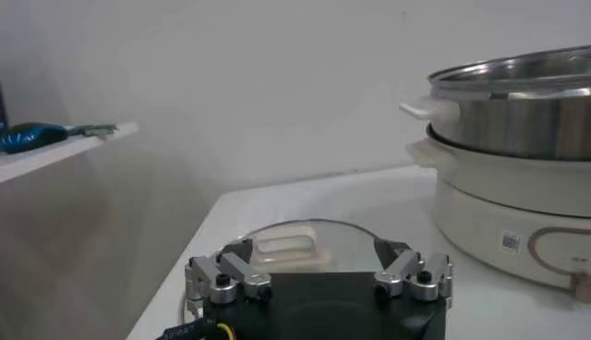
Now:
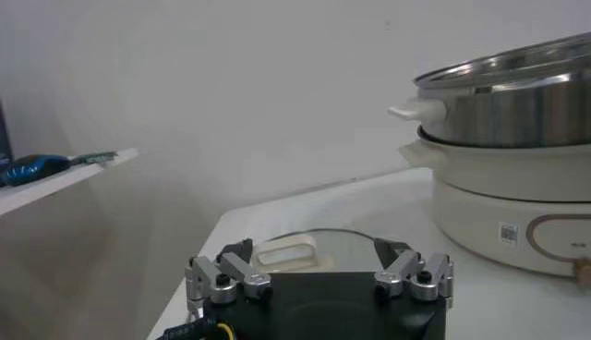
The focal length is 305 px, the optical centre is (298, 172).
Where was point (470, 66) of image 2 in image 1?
[486, 67]
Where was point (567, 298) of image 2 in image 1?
[561, 310]
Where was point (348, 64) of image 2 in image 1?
[359, 53]
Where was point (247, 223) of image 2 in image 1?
[245, 207]
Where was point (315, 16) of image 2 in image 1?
[330, 0]
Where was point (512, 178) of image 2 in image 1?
[520, 188]
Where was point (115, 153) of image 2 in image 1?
[115, 127]
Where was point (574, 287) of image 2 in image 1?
[572, 300]
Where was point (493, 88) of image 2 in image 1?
[510, 95]
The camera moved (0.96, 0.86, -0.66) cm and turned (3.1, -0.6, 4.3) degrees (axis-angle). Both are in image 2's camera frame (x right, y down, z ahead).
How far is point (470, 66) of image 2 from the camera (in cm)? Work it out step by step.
Match in image 1: (486, 67)
Lens distortion: small
Without the rotation = (486, 67) rotated by (-3.1, 0.6, -4.3) degrees = (479, 71)
Disparity in x = 479 - 470 = 9 px, too small to triangulate
Depth by eye: about 46.7 cm
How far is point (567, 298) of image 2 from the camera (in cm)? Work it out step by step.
Match in image 1: (561, 310)
Lens distortion: small
Without the rotation = (561, 310) rotated by (-3.1, 0.6, -4.3) degrees = (584, 311)
Disparity in x = 584 - 567 = 17 px
Pixels from centre = 584 - 298 = 286 px
Depth = (focal length * move right - pixels from centre * move ahead) / disparity = (305 * 0.96 - 286 * (-0.66)) / 17 = (292.8 - (-188.76)) / 17 = 481.56 / 17 = 28.3 cm
